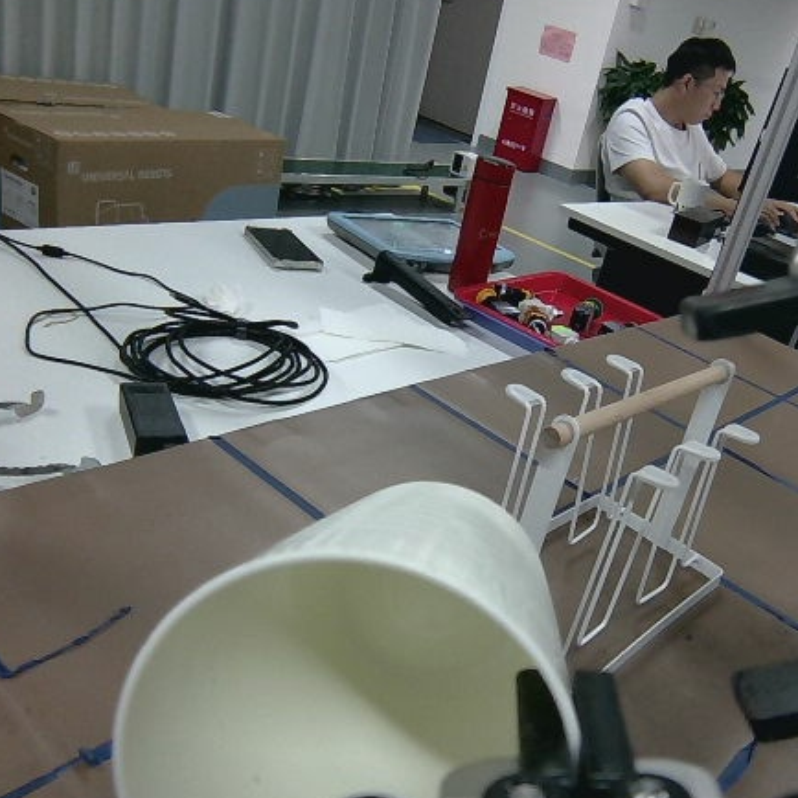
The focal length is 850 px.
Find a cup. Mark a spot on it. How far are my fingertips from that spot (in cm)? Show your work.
Where the fingertips would meet: pixel (578, 722), depth: about 16.0 cm
Cup: pixel (337, 670), depth: about 19.9 cm
Ahead = object depth - fingertip depth = 19.9 - 16.0 = 3.9 cm
Right of the fingertips: about -5.4 cm
Down from the fingertips: about 0.2 cm
Total distance = sqrt(ahead^2 + right^2 + down^2) = sqrt(3.9^2 + (-5.4)^2 + 0.2^2) = 6.7 cm
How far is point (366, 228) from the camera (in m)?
1.489
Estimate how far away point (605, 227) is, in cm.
211.1
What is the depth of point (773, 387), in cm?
118.0
